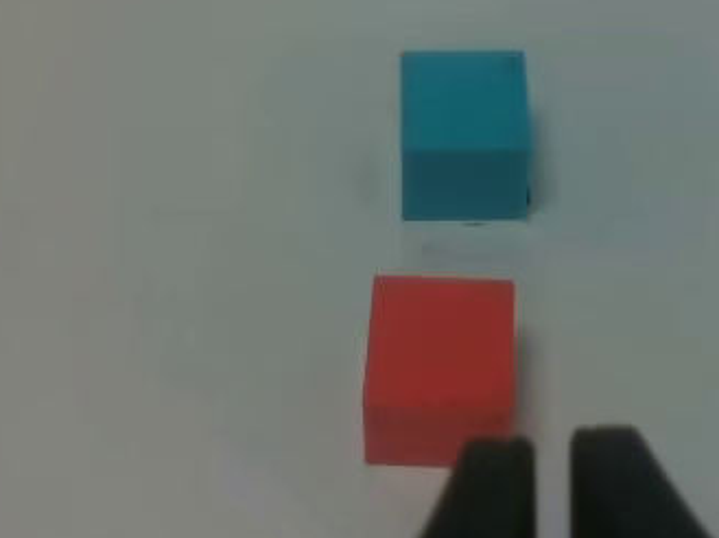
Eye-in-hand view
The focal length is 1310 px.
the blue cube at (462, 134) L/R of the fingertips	left
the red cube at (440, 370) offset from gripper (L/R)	1.7 cm to the left
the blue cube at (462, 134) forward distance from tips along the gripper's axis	28.6 cm
